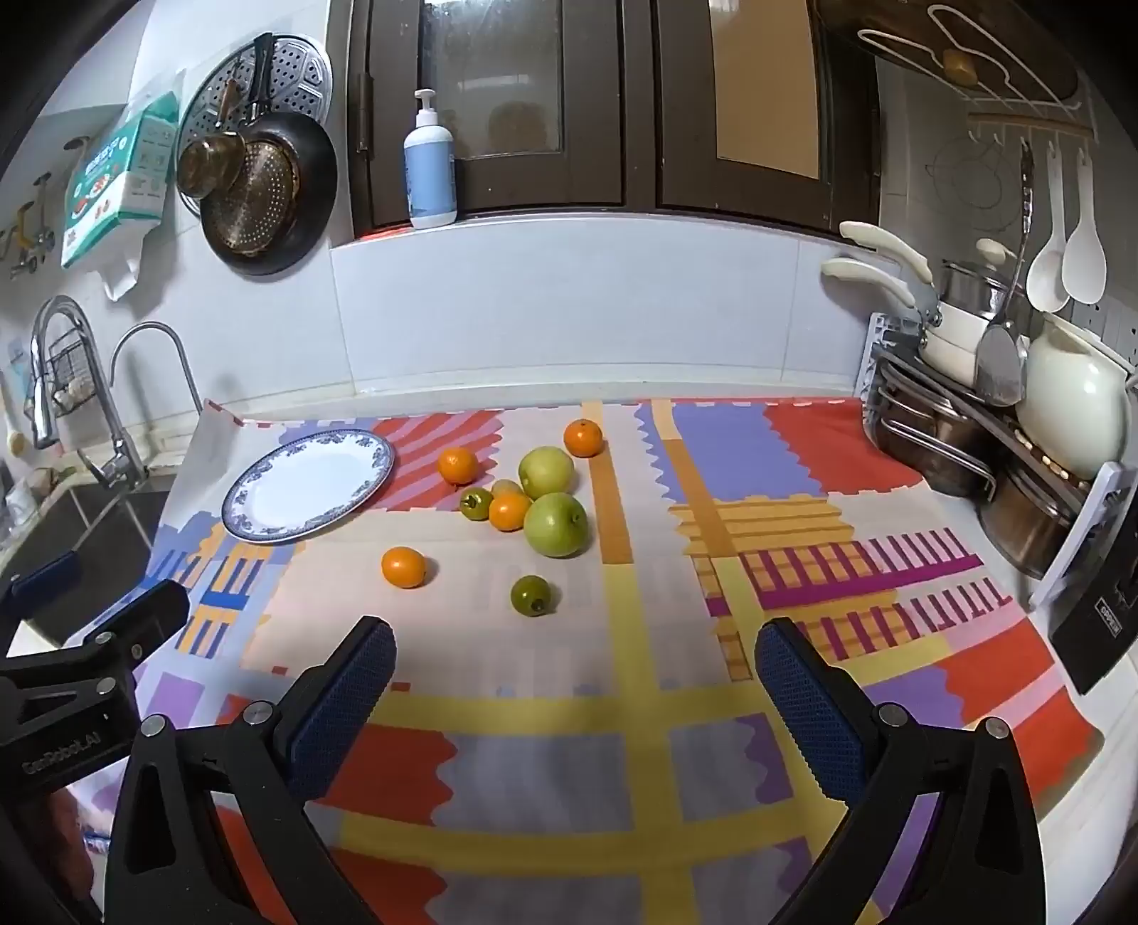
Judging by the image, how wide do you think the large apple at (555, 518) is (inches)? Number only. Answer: 1.9
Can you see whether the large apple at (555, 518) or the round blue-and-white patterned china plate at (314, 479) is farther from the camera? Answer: round blue-and-white patterned china plate
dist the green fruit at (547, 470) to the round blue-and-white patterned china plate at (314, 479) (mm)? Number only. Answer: 278
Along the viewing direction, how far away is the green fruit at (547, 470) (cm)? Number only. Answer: 37.7
